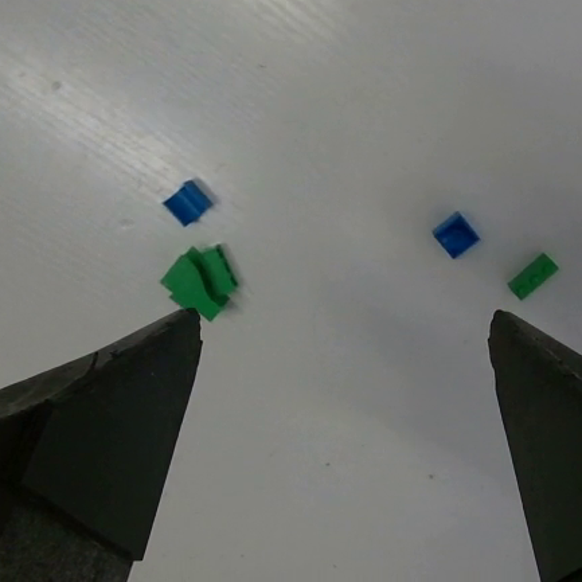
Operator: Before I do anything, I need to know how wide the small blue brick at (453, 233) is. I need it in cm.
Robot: 1.6 cm.
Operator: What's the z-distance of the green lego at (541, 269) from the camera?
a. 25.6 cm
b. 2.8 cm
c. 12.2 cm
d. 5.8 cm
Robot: a
